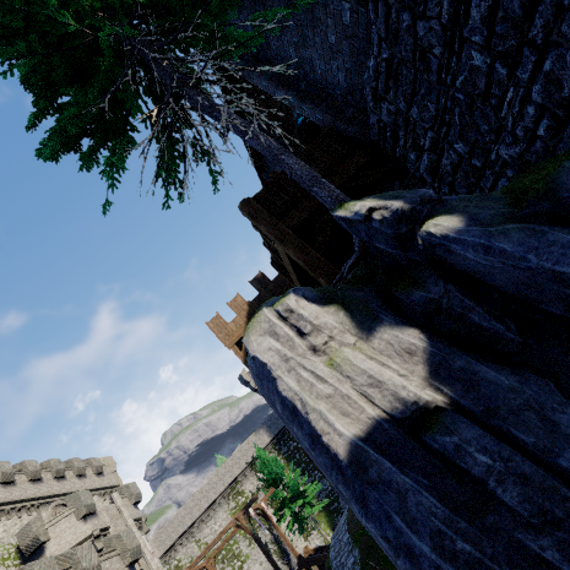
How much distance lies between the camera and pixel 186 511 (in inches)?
2250

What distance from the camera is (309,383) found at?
379 cm

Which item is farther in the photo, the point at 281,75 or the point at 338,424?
the point at 281,75

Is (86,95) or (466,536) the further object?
(86,95)

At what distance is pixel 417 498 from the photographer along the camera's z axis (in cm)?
279

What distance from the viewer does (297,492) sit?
3745 centimetres

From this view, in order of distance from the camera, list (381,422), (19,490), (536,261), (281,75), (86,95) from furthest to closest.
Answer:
(19,490), (281,75), (86,95), (381,422), (536,261)

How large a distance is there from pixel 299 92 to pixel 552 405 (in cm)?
845

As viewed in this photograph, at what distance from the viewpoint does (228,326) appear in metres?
25.9

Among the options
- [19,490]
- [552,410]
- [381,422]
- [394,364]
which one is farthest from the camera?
[19,490]

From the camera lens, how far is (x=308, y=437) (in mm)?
3587

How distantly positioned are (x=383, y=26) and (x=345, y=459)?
573cm

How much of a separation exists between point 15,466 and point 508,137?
43844mm

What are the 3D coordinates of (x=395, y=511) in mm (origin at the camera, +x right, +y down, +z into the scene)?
(742, 1512, 2812)

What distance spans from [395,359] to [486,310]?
2.90 ft

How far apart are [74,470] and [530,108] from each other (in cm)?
4755

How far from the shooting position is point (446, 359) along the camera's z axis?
3416mm

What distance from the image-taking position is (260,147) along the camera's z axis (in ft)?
18.7

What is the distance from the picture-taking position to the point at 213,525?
56.3 meters

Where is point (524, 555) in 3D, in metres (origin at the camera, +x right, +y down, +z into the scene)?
(1.38, 1.55, 2.44)

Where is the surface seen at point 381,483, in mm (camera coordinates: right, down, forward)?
(688, 1397, 2950)

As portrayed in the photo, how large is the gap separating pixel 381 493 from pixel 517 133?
173 inches

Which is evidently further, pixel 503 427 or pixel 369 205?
pixel 369 205
